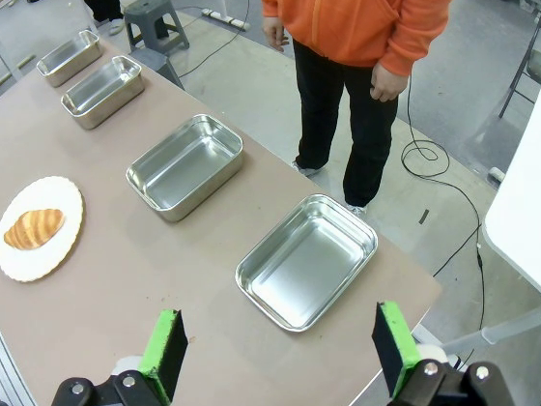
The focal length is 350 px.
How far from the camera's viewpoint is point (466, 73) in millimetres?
2098

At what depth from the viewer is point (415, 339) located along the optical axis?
122.2 cm

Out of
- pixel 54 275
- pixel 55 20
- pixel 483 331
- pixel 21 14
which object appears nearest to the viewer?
pixel 54 275

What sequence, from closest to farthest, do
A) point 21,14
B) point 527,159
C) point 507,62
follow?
1. point 527,159
2. point 507,62
3. point 21,14

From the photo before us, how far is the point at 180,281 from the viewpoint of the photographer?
0.508 metres

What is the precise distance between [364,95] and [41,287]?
955 mm

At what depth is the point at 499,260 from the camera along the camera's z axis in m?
1.410

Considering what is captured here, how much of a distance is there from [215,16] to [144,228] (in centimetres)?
254.1

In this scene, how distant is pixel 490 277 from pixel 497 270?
0.061m

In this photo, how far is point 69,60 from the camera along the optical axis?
767 millimetres

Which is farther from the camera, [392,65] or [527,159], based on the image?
[392,65]

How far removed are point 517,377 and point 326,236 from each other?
4.427ft

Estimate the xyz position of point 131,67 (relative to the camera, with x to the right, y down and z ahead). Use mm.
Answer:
(-319, -319, 726)

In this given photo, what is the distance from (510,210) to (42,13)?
14.789ft

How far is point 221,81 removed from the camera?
7.003 ft

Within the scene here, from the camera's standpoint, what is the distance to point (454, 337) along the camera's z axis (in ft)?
4.096

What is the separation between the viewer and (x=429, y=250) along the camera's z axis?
146.3 centimetres

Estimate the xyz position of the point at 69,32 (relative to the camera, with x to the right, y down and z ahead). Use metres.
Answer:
(-1.846, -1.608, 2.586)

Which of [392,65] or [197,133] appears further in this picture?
[392,65]

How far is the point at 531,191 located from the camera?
0.559 m

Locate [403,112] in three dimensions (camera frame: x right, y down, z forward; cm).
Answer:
(78.0, -53.5, 190.8)

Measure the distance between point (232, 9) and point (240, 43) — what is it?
1.863ft
